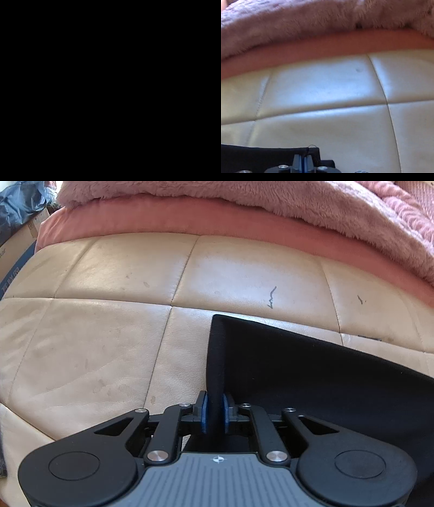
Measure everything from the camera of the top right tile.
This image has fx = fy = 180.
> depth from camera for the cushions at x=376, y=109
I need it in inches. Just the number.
8.9
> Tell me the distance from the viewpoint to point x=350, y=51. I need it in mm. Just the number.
354
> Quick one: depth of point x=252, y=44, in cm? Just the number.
41.4
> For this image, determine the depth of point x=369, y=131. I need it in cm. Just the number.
20.1
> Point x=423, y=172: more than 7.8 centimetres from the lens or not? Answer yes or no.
yes
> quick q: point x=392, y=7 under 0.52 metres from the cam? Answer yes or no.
yes
